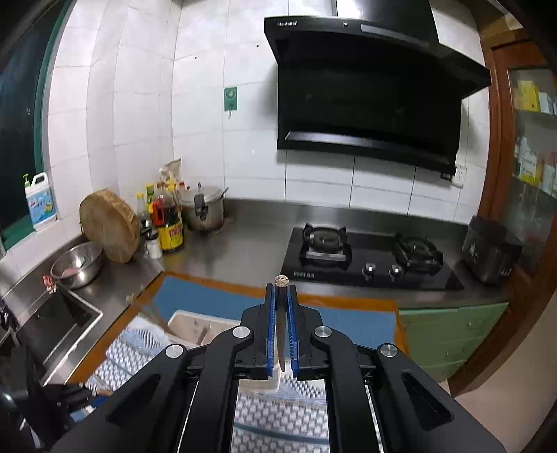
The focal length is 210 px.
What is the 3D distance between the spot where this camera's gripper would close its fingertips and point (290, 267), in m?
0.641

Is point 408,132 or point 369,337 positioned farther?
point 408,132

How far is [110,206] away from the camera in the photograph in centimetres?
60.7

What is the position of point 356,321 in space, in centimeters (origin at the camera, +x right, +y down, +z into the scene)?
(19.3, 20.7, 47.2)

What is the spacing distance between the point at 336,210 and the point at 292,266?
421 millimetres

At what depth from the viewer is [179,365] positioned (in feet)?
0.200

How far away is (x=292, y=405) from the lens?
30.6cm

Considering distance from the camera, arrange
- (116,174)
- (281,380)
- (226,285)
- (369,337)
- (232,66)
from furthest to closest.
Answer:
(232,66)
(116,174)
(226,285)
(369,337)
(281,380)

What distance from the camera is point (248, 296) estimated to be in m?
0.578

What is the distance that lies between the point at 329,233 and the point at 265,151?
500mm

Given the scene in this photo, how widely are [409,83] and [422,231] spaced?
753 mm

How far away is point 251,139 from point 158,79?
0.638 meters

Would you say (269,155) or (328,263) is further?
(269,155)

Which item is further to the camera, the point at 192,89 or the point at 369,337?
the point at 192,89

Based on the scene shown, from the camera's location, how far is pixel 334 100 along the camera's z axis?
75.0cm

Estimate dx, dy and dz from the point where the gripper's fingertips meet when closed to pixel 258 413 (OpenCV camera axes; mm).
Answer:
(-35, 283, 163)

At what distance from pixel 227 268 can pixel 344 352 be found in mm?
711

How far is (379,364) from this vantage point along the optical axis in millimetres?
63

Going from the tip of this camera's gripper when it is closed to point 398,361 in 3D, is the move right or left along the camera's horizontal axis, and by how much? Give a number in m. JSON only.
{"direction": "right", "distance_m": 0.043}

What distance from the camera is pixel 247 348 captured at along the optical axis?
0.246ft

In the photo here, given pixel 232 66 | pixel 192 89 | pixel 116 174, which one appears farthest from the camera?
pixel 192 89

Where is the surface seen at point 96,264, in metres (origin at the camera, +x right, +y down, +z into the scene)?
(-0.709, 0.107, 0.614)

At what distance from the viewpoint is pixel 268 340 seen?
0.078 metres

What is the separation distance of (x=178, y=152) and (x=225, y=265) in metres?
0.757

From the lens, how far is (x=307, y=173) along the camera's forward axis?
3.278 feet

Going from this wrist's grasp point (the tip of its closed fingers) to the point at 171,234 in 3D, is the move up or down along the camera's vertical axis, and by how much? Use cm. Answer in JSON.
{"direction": "up", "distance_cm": 4.8}

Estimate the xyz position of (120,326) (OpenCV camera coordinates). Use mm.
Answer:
(-437, 250, 443)
